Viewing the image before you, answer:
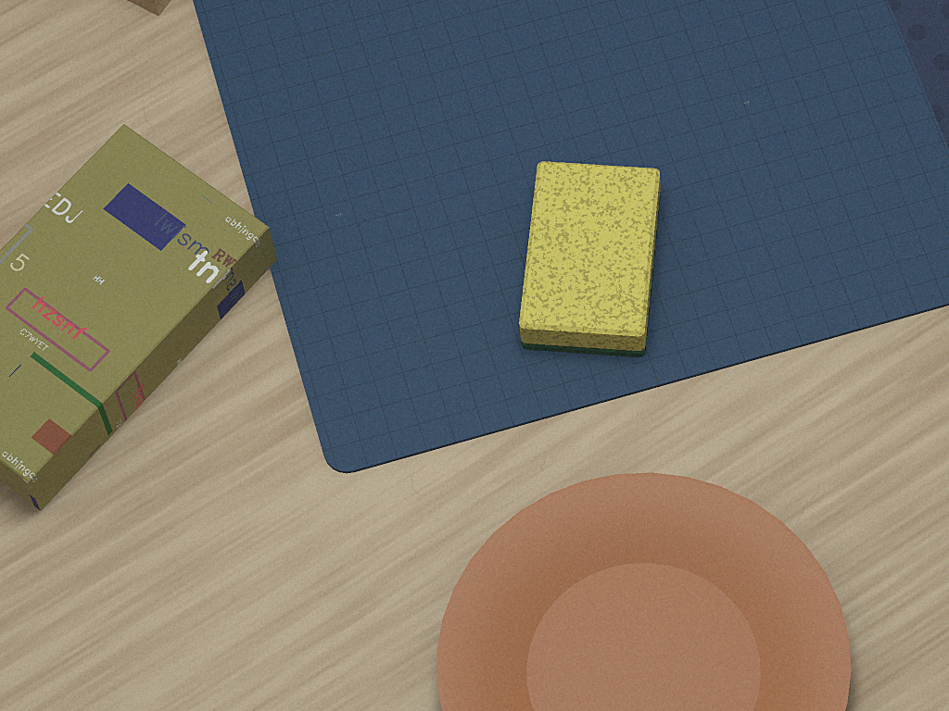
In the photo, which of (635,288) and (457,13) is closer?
(635,288)

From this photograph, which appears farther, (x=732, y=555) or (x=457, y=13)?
(x=457, y=13)

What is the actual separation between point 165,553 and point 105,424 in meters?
0.072

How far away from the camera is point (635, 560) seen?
62.01 inches

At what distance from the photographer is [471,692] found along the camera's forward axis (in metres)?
1.540

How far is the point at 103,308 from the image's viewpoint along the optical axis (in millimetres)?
1618

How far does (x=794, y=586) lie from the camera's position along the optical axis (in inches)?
61.19

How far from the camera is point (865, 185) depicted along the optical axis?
1.664 metres

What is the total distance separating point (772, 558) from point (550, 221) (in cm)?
21.0

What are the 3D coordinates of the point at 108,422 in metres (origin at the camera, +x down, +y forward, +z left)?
(0.033, 1.614, 0.182)

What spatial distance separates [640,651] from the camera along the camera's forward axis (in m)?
1.554

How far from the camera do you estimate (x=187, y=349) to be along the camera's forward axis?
1639 mm

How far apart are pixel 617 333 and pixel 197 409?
21.5 cm

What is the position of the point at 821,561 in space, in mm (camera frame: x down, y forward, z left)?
(100, 1574, -168)

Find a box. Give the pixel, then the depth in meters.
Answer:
(110, 303), 1.619 meters

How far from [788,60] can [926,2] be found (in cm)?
113.5

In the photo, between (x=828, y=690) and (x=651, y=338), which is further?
(x=651, y=338)

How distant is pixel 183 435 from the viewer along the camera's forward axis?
1.626 meters
